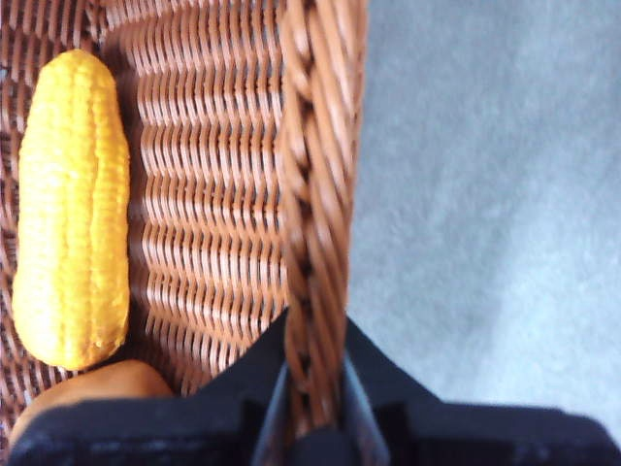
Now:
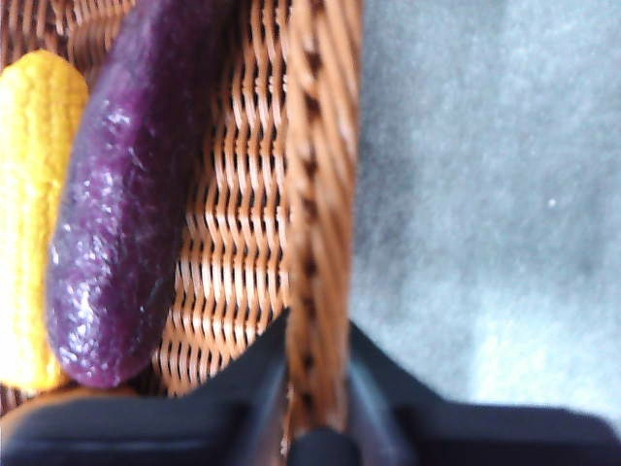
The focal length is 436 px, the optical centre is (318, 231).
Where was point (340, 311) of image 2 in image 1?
moved
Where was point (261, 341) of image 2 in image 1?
on the gripper
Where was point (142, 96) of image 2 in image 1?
out of view
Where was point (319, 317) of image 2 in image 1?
moved
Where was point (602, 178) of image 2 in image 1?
out of view
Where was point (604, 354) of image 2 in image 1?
out of view
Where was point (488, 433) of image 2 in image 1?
on the gripper
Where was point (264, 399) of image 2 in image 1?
on the gripper
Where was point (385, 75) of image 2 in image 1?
out of view
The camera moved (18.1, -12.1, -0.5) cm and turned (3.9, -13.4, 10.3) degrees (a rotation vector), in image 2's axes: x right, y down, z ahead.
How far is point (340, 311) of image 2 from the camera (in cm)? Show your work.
Same point in image 1: it moved, so can't triangulate
Depth ≈ 9.8 cm
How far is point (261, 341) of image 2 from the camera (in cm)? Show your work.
Same point in image 1: it moves with the camera, so can't triangulate
Depth ≈ 10.3 cm
